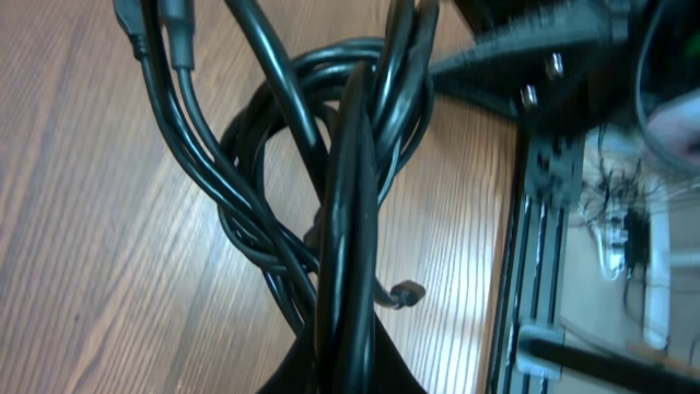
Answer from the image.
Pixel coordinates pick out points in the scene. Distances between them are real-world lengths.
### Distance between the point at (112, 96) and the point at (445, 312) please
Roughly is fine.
The vector from the point at (112, 96) to the point at (445, 312) has a length of 391 mm.

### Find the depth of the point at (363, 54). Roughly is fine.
The z-distance from the camera to the point at (363, 54) is 120 mm.

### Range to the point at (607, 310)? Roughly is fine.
The point at (607, 310) appears at a camera distance of 1269 mm.

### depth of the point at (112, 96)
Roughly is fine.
Relative to the camera, the point at (112, 96) sits at a depth of 342 mm.

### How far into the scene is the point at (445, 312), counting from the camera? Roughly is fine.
Relative to the camera, the point at (445, 312) sits at a depth of 358 mm.

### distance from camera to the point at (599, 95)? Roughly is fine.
The point at (599, 95) is at a depth of 295 mm.

